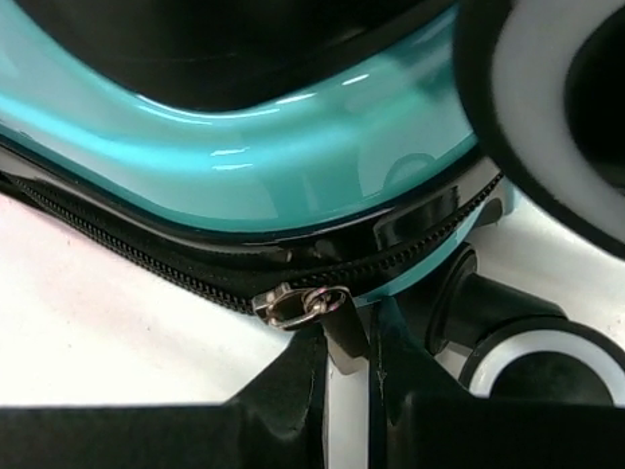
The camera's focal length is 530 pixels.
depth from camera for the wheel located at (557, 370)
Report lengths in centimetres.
14.8 centimetres

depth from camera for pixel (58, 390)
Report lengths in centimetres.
26.0 centimetres

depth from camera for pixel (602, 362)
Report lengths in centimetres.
14.5 centimetres

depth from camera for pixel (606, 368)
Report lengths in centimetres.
14.4 centimetres

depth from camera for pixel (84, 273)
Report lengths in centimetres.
27.8 centimetres

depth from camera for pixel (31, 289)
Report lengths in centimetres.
28.8 centimetres

